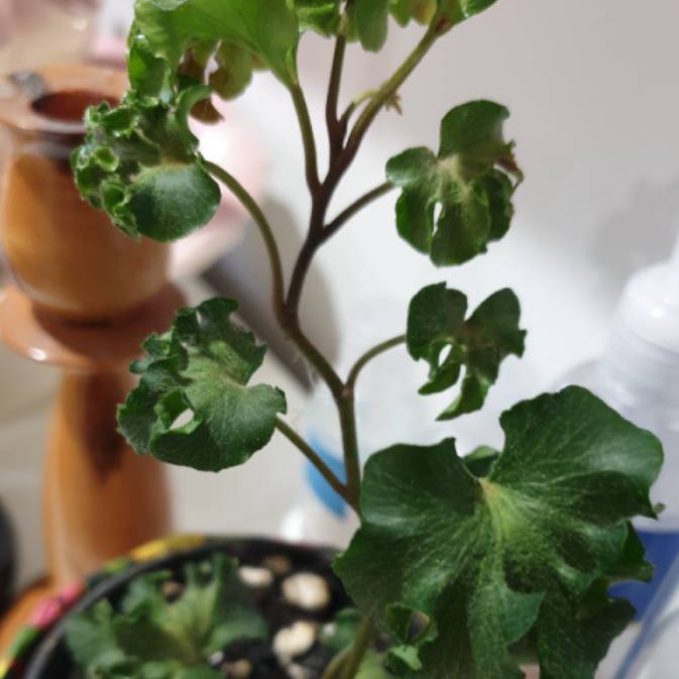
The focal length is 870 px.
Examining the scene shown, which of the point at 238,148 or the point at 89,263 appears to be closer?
the point at 89,263

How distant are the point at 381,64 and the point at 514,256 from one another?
0.11 m

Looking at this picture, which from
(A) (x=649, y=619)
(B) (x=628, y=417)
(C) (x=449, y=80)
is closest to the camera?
(B) (x=628, y=417)

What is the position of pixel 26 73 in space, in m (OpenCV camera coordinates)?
(-0.11, -0.09, 0.30)

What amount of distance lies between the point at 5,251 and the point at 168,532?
16cm

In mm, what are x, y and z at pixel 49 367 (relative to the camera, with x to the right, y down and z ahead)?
(-176, 17, 528)

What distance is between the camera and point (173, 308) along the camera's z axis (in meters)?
0.34

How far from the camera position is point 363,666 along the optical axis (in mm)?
283

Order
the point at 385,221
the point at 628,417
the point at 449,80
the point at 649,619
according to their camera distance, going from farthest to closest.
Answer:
1. the point at 385,221
2. the point at 449,80
3. the point at 649,619
4. the point at 628,417

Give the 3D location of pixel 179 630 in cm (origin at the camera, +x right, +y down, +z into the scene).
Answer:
(-5, 9, 28)

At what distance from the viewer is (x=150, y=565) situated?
1.05 feet

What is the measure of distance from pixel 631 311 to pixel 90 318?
7.5 inches

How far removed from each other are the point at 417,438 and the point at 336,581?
0.10 m

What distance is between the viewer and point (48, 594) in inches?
15.8

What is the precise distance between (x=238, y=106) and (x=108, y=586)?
32 cm

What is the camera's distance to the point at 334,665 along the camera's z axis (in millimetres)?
235

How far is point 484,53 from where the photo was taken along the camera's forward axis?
0.34m

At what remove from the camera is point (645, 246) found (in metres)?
0.31

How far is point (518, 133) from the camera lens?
1.10ft

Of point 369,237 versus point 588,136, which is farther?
point 369,237

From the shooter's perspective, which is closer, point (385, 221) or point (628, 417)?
point (628, 417)

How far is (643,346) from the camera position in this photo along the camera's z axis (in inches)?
9.5

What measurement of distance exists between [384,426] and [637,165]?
0.17 metres
